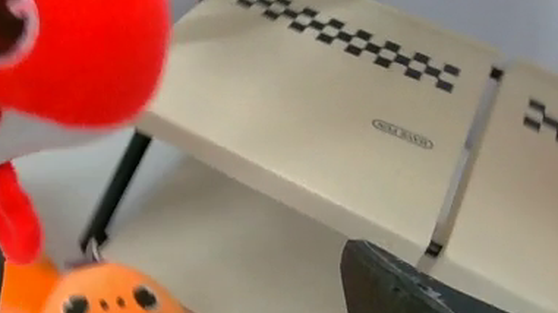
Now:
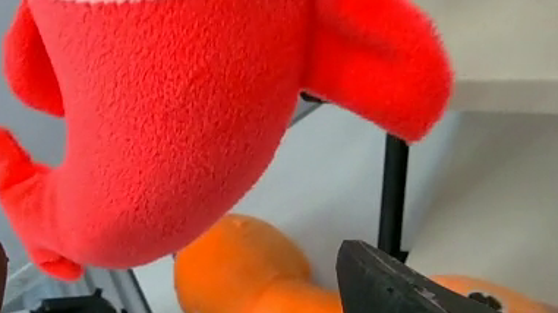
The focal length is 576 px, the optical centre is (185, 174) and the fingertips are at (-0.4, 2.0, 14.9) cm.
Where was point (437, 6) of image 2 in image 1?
[203, 62]
